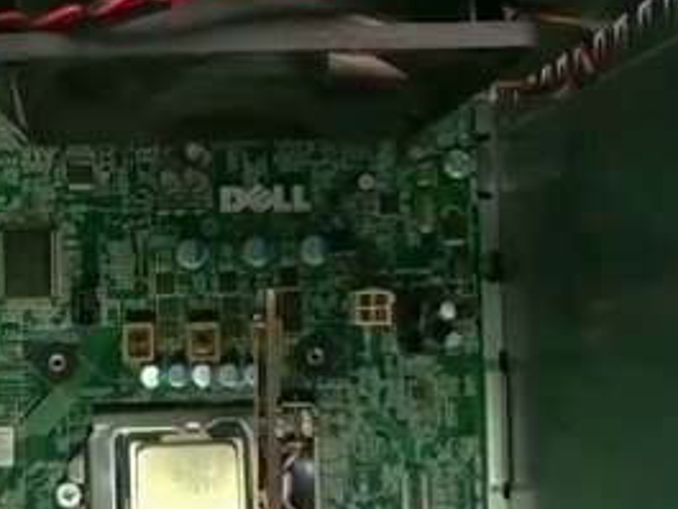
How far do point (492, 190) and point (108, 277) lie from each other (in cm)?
11.9

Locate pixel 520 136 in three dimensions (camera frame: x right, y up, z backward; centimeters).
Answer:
(5.1, 3.3, -29.6)

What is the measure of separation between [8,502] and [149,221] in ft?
0.300

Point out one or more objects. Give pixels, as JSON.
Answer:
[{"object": "ram", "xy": [272, 436]}]

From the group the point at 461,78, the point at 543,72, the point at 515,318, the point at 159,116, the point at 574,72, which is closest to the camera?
the point at 461,78

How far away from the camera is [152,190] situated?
0.294 metres

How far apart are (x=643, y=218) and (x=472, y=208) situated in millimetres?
91

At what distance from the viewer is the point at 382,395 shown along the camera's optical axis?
0.301 metres

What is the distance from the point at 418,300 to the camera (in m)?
0.304

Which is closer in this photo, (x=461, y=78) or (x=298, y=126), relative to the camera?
(x=461, y=78)

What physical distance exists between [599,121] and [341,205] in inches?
3.38

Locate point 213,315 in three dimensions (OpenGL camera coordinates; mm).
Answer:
(-37, -18, -292)

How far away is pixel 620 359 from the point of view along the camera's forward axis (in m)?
0.234

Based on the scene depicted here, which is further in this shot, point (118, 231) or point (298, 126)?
point (118, 231)

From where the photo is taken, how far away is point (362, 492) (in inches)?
11.78

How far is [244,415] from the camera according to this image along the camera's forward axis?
290mm

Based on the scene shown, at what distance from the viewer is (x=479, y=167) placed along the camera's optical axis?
31.4 centimetres

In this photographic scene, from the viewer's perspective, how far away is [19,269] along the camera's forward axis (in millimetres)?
285
